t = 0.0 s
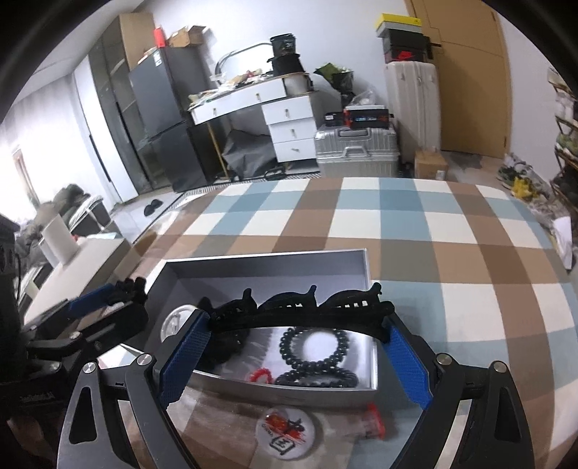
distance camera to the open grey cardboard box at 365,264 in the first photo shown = 0.15 m.
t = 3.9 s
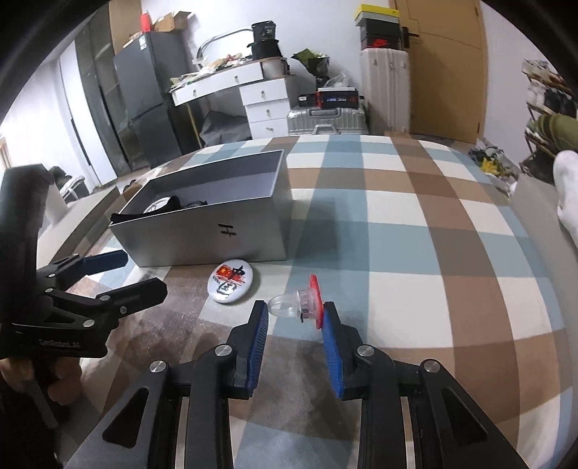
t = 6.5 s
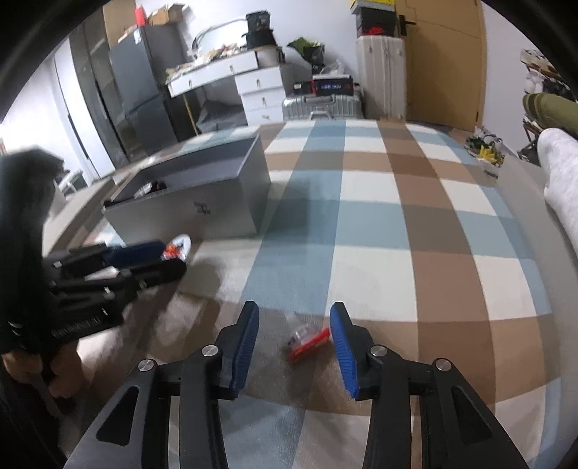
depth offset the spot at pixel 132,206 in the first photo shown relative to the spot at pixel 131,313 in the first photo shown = 2.14 m.
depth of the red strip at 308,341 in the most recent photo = 0.12 m.
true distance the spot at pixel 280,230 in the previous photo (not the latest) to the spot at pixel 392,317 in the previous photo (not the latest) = 0.10 m.
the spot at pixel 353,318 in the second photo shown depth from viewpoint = 0.14 m.
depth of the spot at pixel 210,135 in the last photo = 0.47 m.
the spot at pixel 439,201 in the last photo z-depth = 0.20 m.
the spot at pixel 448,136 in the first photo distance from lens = 1.36 m.
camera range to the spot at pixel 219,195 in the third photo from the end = 0.44 m.
